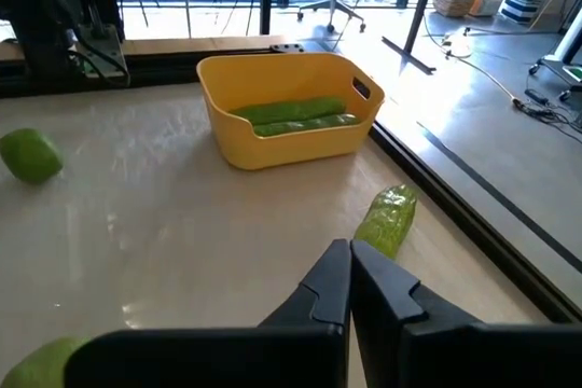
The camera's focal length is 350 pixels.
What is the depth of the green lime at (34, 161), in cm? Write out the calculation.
Real span ≈ 5.1 cm
Endpoints: (14, 130), (46, 179)
Apparent span = √((46 - 14)² + (179 - 130)²) = 59 px
Distance = focal length × real span / apparent span = 350 × 5.1 / 59 = 30.3 cm
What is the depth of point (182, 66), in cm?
55.9
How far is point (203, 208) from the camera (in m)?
0.35
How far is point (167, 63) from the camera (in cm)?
55.5
